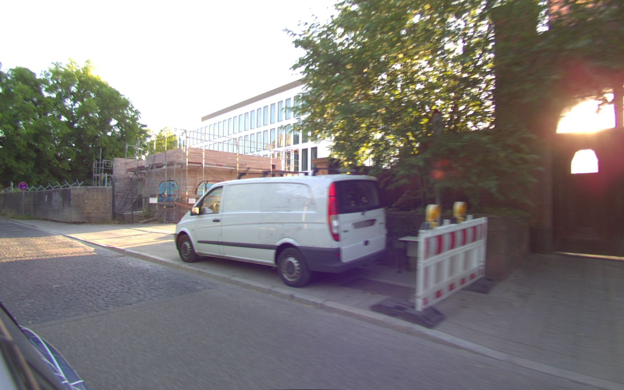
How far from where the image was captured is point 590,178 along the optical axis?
24.7 ft

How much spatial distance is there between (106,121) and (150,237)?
3226 centimetres

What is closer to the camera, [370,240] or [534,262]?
[370,240]

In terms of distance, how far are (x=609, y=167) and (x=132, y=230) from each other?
59.6 ft

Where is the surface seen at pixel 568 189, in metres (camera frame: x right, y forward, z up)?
(6.22, 7.72, 0.11)

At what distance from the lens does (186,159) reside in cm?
1991

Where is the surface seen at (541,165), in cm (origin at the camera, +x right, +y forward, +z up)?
(375, 519, 44)

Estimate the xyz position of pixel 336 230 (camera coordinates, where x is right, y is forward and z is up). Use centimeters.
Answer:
(45, 487, -53)

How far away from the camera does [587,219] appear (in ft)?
24.8

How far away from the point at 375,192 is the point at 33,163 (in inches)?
1640

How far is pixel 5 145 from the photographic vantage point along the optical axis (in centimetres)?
3306

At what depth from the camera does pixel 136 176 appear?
25920mm

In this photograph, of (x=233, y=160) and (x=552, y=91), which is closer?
(x=552, y=91)

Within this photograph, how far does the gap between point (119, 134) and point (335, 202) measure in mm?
42887

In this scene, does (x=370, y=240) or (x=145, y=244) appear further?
(x=145, y=244)

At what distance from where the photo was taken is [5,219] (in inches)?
1060

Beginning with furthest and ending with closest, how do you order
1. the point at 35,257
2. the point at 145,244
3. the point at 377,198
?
the point at 145,244 > the point at 35,257 > the point at 377,198

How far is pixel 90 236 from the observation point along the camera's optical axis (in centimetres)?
1415

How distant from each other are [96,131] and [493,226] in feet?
142

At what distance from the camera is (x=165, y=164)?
2034 centimetres

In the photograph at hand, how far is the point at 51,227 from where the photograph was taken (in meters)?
18.9

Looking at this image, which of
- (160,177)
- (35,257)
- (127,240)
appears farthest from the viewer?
(160,177)

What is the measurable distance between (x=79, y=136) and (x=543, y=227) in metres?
48.8
